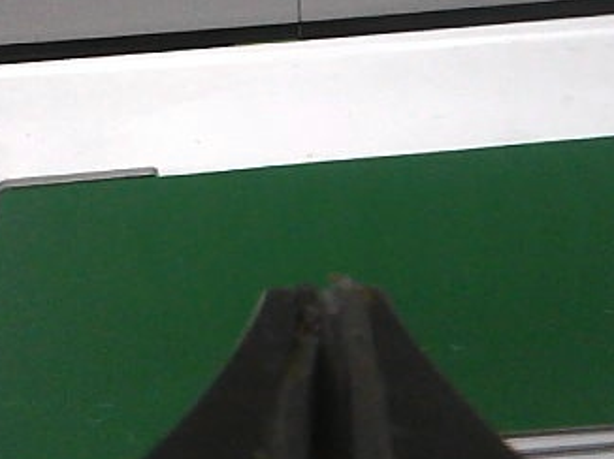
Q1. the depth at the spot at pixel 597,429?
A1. ~334 mm.

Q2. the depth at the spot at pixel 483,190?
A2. ~416 mm.

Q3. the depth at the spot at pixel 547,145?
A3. ~432 mm.

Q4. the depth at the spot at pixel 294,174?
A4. ~432 mm.

